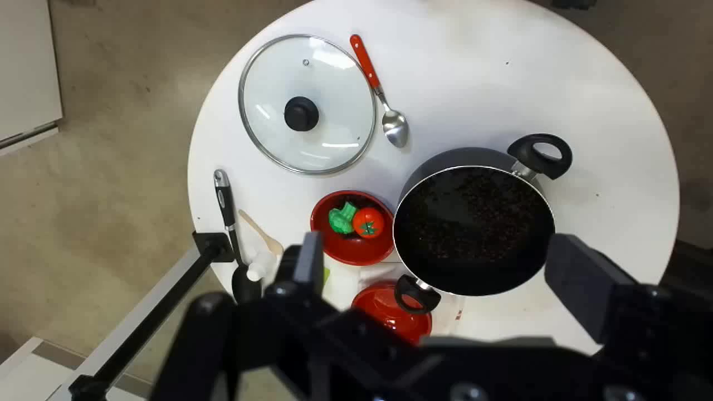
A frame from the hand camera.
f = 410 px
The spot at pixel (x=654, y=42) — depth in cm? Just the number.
114.8
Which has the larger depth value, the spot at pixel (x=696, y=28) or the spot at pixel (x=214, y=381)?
spot at pixel (x=696, y=28)
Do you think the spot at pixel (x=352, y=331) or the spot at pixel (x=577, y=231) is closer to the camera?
spot at pixel (x=352, y=331)
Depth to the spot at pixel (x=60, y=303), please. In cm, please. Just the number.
254.0
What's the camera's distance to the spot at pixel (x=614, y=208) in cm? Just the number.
68.3
